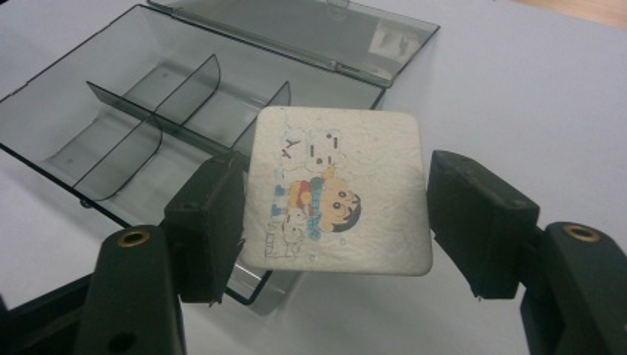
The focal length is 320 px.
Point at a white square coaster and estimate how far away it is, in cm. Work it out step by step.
Position in the image: (336, 218)
Opposite edges: (247, 186), (424, 194)
Size in the image = sqrt((424 - 247)**2 + (194 - 186)**2) = 177 px
Real size ~ 5.0 cm
Depth = focal length * real size / size in the image = 320 * 5.0 / 177 = 9.0 cm
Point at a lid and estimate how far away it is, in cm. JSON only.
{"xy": [351, 39], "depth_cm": 25.3}
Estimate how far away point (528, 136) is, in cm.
19.8
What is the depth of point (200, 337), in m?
0.147
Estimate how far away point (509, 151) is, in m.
0.193
